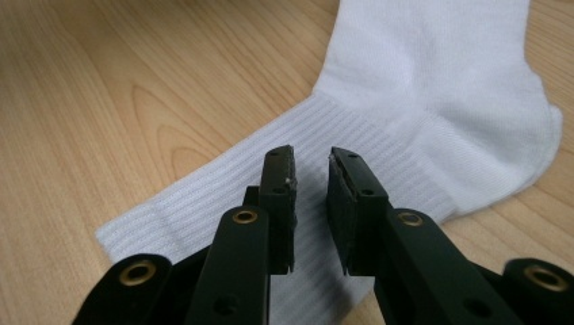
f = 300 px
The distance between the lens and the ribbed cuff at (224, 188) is 12 cm.
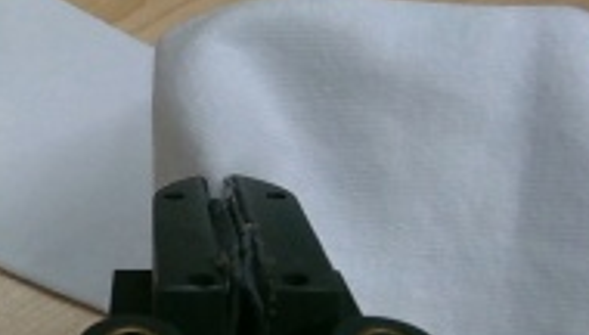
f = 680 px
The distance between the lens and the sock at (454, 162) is 10 cm.
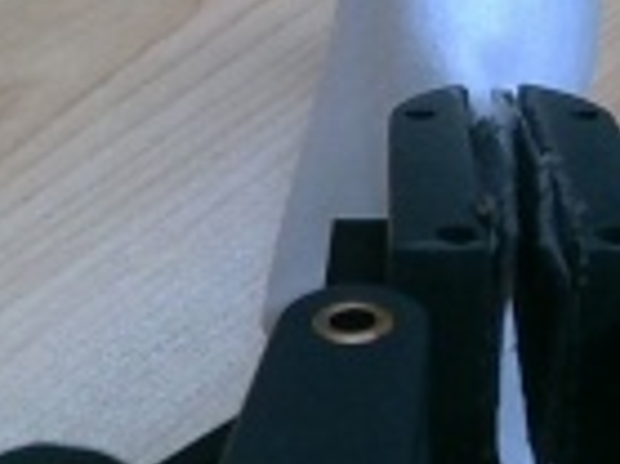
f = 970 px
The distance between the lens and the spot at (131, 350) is 17 cm.
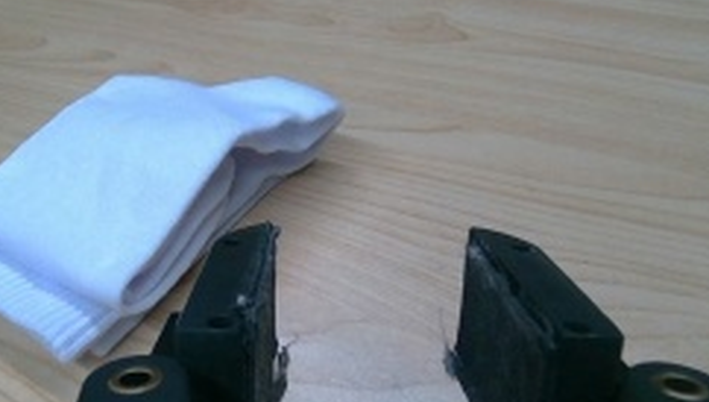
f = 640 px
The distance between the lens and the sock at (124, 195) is 19 cm.
